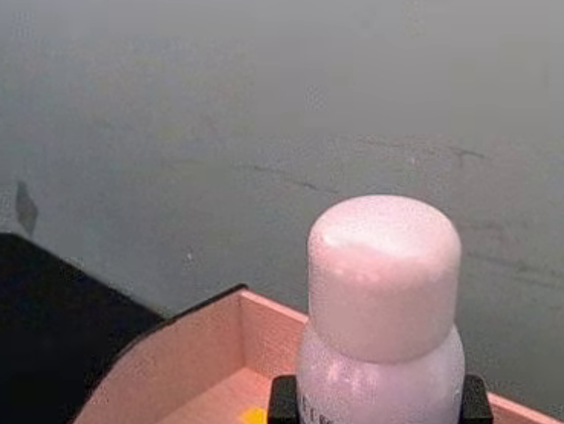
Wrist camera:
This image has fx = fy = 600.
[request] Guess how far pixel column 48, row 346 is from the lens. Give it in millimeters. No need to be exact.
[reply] 581 mm
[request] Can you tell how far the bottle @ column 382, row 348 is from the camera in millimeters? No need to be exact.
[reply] 124 mm
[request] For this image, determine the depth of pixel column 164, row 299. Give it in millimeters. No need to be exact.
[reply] 621 mm
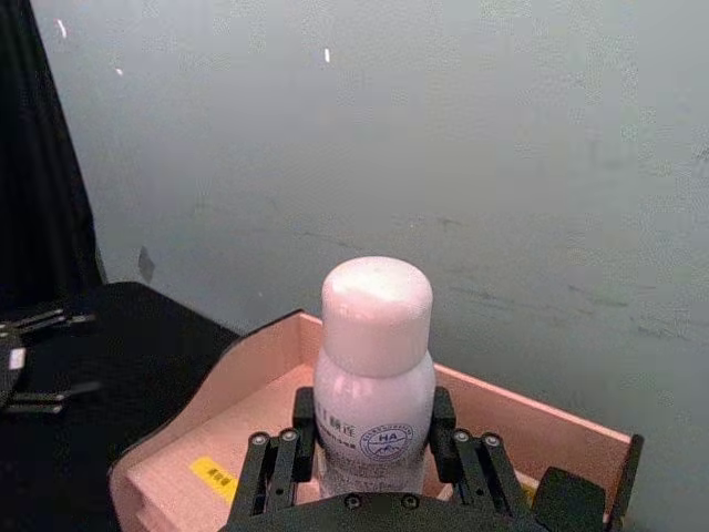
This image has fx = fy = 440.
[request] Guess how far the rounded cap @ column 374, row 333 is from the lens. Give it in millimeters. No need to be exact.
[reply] 119 mm
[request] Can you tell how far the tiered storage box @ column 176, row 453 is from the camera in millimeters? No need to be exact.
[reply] 312 mm
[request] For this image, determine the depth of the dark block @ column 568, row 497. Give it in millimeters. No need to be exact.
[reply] 198 mm
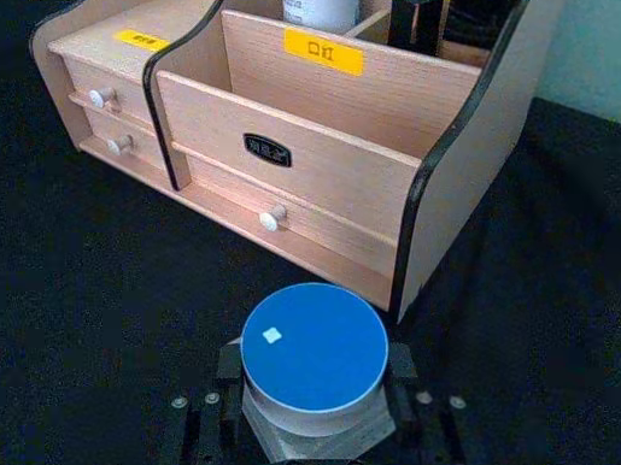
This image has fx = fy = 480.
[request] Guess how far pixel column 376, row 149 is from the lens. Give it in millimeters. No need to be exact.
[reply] 198 mm
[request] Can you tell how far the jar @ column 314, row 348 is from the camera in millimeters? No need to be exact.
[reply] 149 mm
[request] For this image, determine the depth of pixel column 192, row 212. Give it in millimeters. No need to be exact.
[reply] 306 mm
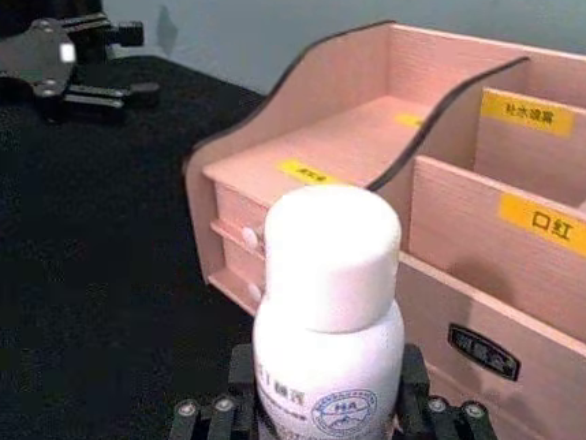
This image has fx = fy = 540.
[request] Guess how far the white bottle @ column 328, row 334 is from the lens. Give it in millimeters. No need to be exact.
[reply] 127 mm
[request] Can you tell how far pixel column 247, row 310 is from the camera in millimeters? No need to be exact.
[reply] 328 mm
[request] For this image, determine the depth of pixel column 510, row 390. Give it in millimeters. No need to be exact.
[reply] 204 mm
